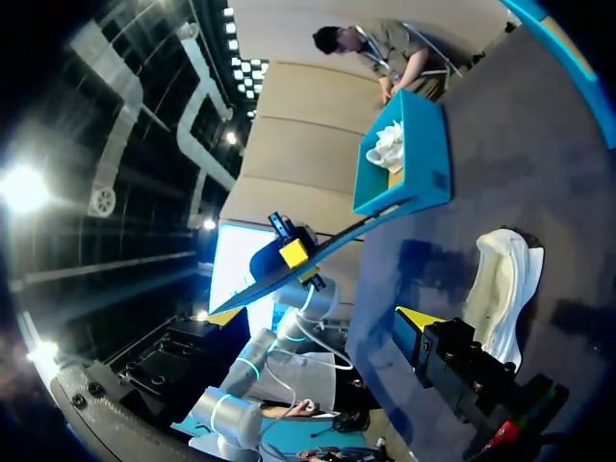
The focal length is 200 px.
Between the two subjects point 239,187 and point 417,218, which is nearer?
point 417,218

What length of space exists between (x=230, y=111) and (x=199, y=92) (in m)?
1.447

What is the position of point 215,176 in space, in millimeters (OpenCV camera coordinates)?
(-3207, -1804, 5327)

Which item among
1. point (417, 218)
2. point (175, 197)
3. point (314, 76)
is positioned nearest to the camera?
point (417, 218)

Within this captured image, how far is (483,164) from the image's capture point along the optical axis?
29.8cm

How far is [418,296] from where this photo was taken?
18.90 inches

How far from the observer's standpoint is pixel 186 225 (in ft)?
15.777

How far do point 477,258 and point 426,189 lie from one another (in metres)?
0.185

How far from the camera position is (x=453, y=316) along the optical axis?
335 mm

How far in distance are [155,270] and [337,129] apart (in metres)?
5.298

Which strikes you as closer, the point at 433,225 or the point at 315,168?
the point at 433,225

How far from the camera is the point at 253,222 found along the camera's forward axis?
1.926 m

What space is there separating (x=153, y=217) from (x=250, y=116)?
388.0 cm

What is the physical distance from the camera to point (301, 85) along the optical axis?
6.654 ft

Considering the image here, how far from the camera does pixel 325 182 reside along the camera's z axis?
2.361 m

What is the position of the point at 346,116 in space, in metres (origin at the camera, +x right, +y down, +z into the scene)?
(0.318, -1.507, 2.230)

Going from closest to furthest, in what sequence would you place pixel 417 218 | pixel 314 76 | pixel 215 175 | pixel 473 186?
pixel 473 186, pixel 417 218, pixel 314 76, pixel 215 175

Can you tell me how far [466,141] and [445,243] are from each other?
9.81 inches

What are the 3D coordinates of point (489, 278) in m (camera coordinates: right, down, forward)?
(0.245, 0.061, 0.217)

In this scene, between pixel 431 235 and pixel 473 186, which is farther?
pixel 431 235

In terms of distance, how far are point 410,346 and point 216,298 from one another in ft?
6.557

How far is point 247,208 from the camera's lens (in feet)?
6.571

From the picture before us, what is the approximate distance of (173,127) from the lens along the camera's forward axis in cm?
323.1
